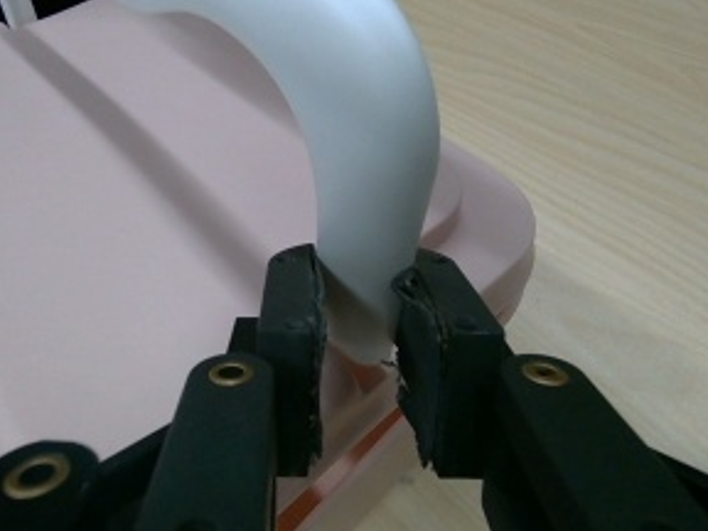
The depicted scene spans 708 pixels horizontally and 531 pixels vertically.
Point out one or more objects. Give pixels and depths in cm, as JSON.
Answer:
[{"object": "single white handle", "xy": [350, 133], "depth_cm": 7.8}]

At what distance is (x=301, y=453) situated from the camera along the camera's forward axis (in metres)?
0.076

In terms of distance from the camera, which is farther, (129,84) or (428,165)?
(129,84)

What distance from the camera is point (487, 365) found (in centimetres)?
7.6

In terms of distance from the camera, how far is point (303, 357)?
0.075 metres

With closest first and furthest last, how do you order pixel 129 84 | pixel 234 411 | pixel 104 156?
pixel 234 411
pixel 104 156
pixel 129 84

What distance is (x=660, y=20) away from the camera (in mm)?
373

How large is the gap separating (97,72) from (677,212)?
30.2cm

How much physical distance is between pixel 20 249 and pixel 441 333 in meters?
0.106

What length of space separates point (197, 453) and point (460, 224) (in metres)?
0.135

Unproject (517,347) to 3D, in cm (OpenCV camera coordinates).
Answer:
(8.5, 4.3, 29.0)

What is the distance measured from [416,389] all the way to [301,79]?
5.1 cm

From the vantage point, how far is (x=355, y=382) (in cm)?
12.0

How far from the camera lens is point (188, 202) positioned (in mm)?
148

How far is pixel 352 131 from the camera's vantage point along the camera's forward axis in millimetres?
77

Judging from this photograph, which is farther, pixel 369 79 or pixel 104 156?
pixel 104 156

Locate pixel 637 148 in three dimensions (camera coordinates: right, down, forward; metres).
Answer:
(0.169, -0.070, 0.332)

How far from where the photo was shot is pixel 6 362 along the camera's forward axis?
0.319ft
